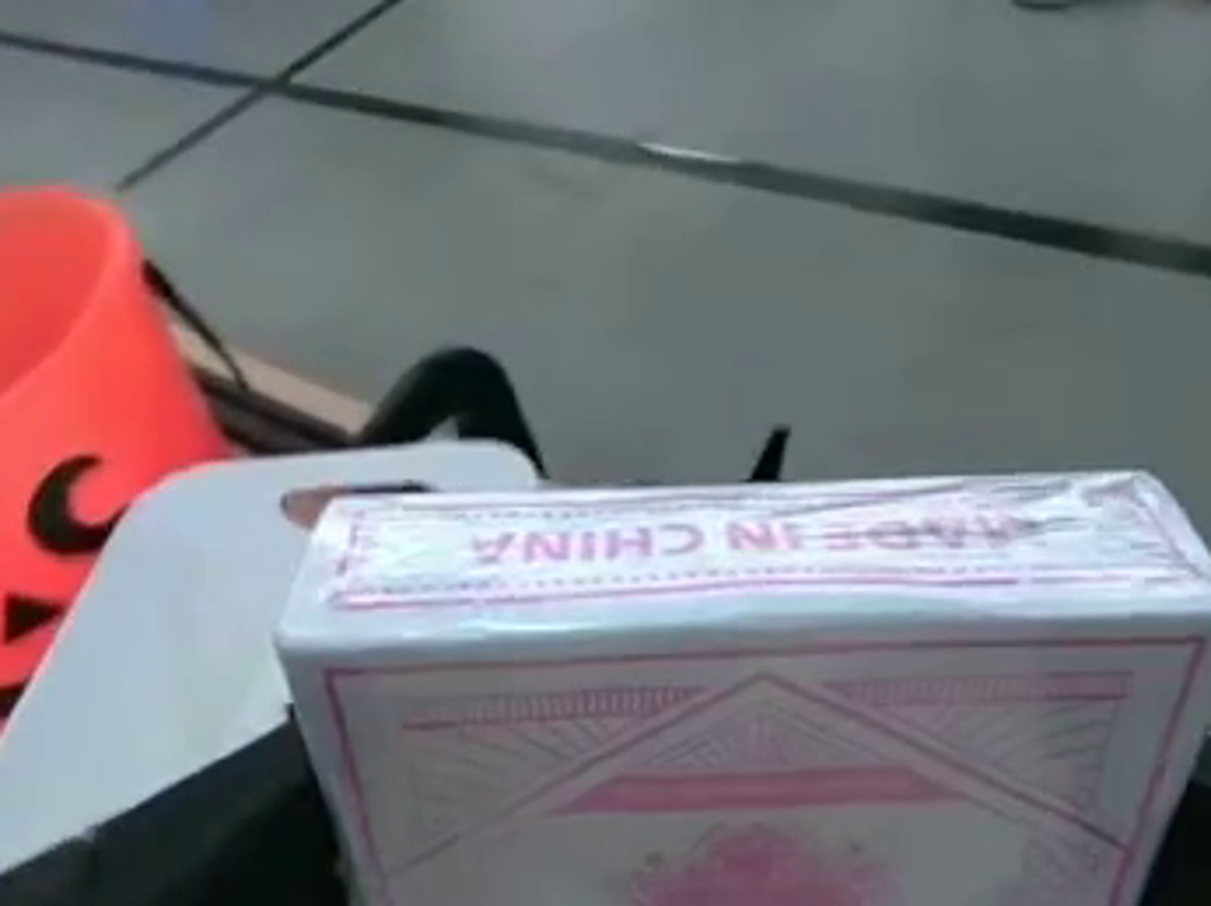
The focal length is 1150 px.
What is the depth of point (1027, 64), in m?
2.054
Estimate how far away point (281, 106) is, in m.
2.639
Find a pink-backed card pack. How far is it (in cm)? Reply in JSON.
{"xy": [754, 739], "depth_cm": 8.1}
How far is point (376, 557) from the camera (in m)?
0.083
